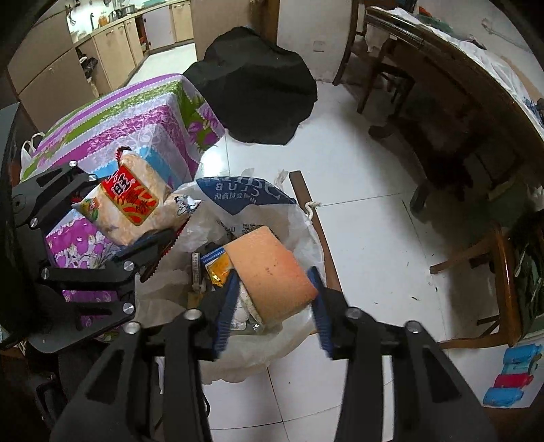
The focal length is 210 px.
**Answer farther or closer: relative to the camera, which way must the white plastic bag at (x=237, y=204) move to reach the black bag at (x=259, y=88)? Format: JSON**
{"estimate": "farther"}

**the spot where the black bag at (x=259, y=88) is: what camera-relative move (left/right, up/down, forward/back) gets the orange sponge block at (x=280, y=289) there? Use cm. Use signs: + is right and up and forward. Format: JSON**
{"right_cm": -7.6, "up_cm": 71.0, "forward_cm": 79.3}

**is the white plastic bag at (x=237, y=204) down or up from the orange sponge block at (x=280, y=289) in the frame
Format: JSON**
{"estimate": "up"}

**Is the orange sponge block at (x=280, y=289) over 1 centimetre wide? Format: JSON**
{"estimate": true}

